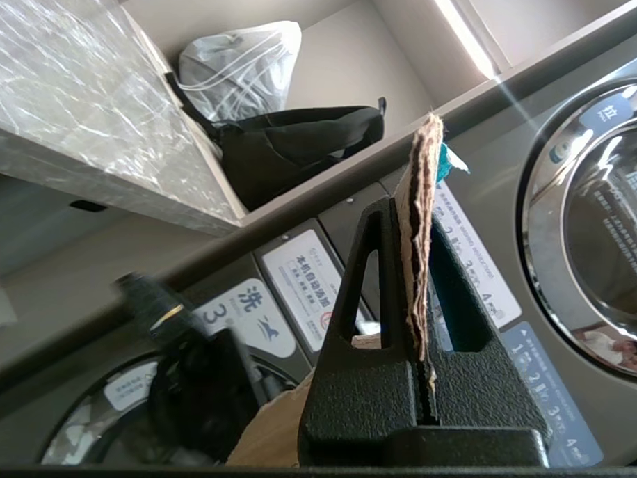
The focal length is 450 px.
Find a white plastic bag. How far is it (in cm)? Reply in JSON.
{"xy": [235, 62], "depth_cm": 99.2}
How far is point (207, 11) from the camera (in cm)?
98.6
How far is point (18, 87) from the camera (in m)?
0.336
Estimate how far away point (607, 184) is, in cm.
75.0
